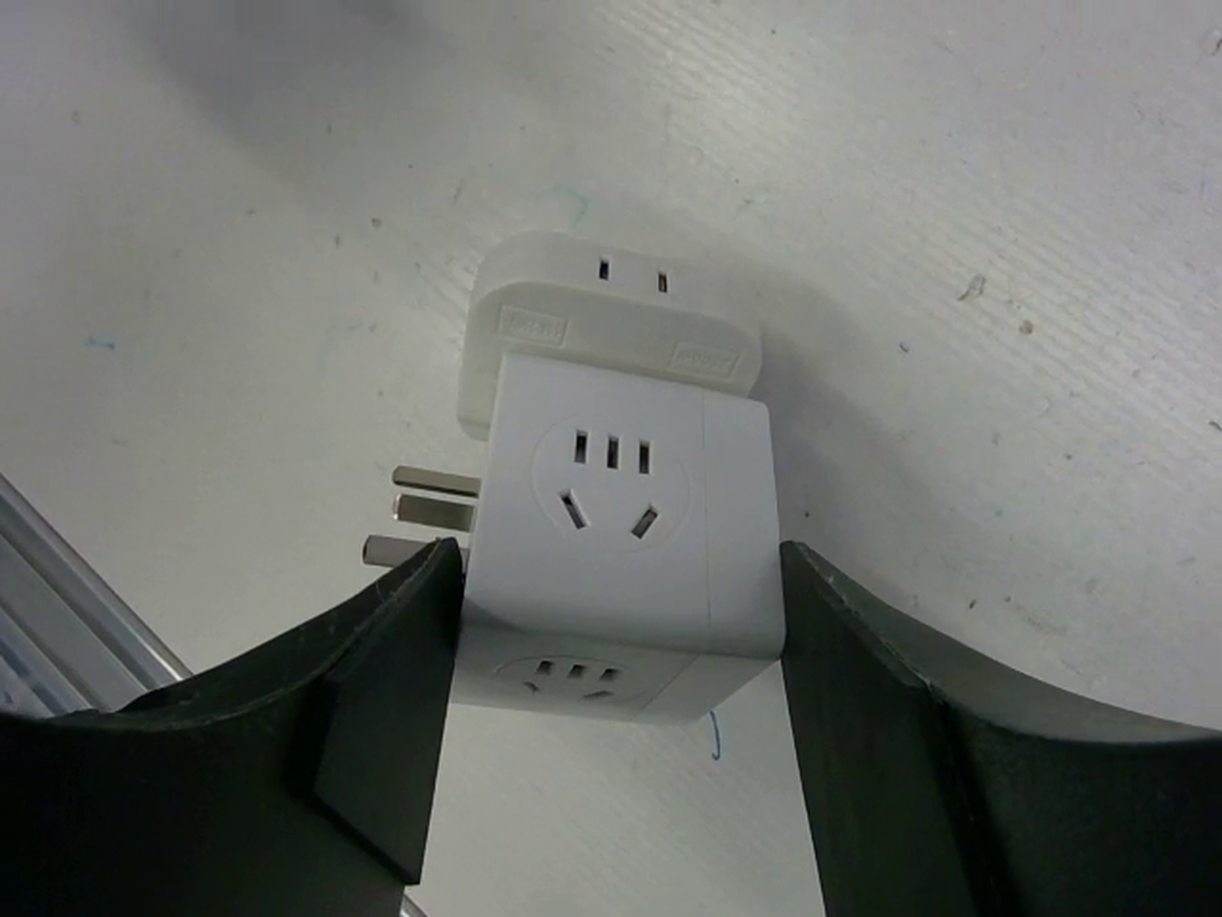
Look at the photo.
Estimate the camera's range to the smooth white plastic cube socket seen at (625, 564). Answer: 13.1 cm
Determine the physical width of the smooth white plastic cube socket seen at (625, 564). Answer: 5.5 cm
